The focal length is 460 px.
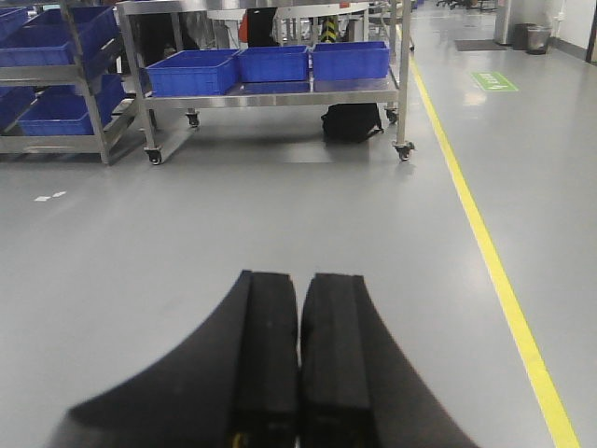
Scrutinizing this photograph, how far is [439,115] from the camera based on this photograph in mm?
3137

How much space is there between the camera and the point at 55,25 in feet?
8.890

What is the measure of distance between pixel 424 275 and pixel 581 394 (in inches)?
21.90

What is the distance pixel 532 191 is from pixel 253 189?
1.271 meters

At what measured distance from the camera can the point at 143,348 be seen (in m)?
1.348

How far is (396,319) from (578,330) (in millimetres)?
502

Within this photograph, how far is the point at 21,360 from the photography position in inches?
52.77

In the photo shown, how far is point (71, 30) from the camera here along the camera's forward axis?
234.8 centimetres

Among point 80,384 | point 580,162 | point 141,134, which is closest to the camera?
point 80,384

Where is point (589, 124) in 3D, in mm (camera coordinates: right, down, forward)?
(1818, -475, 2804)

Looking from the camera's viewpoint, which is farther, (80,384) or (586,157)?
(586,157)

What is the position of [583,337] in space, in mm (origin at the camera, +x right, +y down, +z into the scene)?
(825, 373, 1295)

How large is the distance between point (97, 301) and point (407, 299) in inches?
40.14

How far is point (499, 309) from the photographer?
1414 mm

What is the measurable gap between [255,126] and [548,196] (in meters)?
1.832

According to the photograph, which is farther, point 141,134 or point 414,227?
point 141,134

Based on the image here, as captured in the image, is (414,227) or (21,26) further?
(21,26)

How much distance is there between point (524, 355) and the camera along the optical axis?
1253mm

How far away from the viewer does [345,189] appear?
7.256 ft

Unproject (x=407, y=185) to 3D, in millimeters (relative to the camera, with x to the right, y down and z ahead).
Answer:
(572, -87, 2205)

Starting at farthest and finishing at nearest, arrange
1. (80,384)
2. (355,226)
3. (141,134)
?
(141,134) > (355,226) > (80,384)

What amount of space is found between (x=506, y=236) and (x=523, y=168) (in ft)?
2.270

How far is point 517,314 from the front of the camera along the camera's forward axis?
1397mm
